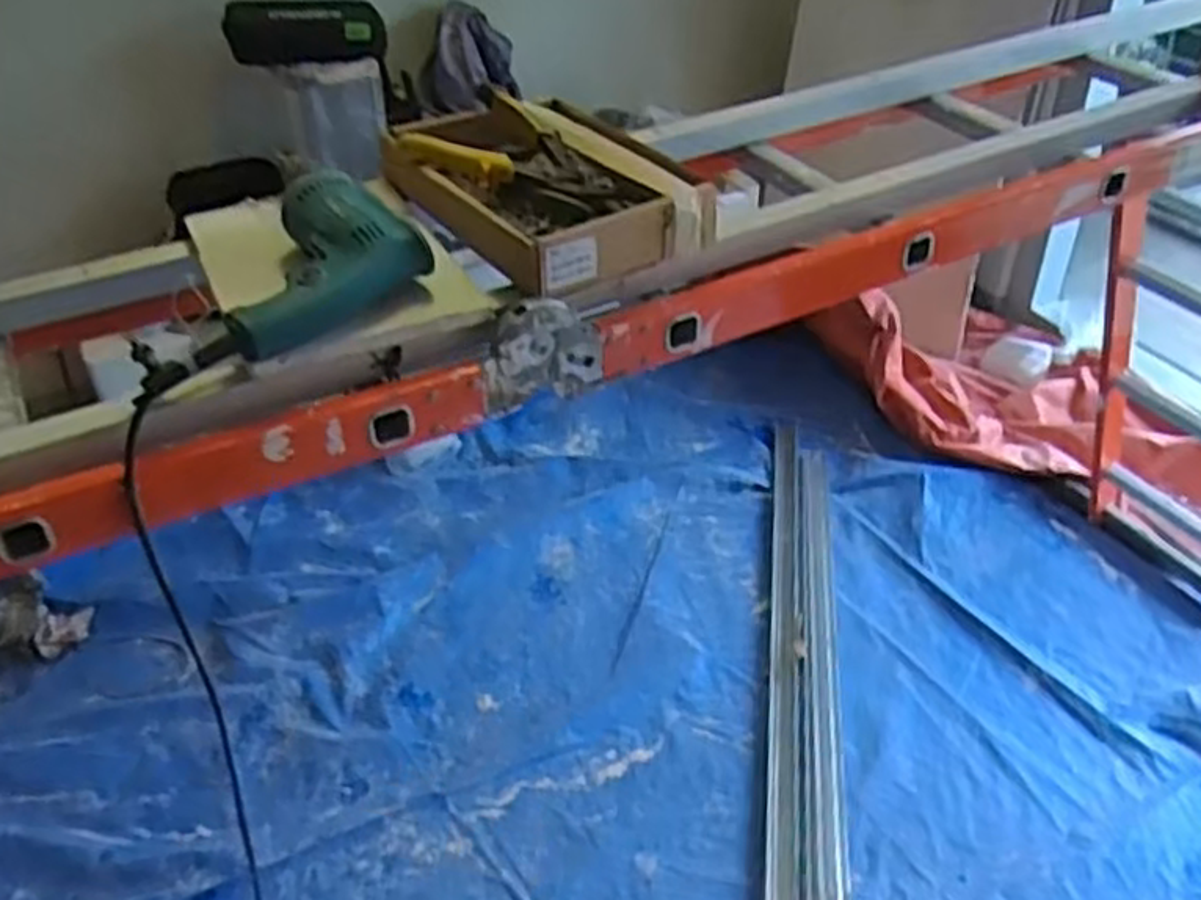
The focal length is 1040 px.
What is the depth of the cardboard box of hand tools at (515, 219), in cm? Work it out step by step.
Opposite edges: (383, 140), (670, 254)
Real size ≈ 29.2 cm
Size in the image = √((670 − 383)² + (254 − 140)²) = 309 px
Depth = focal length × real size / size in the image = 1040 × 29.2 / 309 = 98.3 cm
